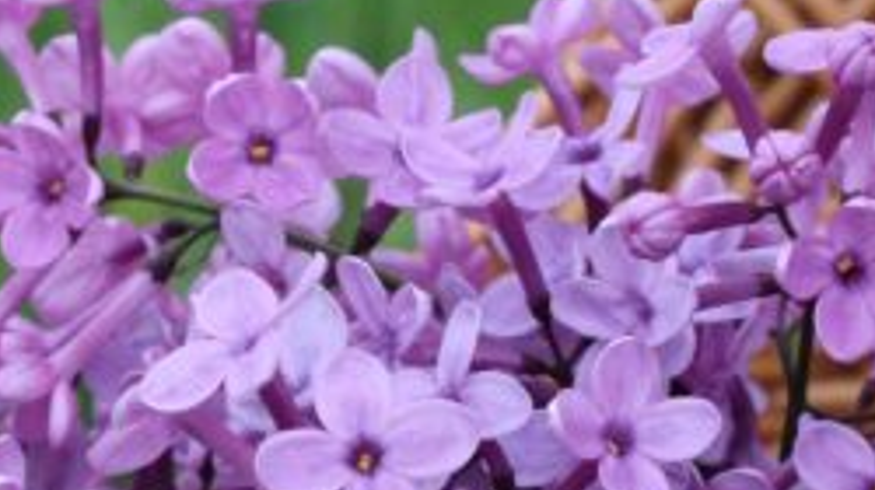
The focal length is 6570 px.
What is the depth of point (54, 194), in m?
0.595
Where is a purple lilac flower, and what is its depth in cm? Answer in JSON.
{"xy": [369, 449], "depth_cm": 57.5}
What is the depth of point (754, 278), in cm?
59.4
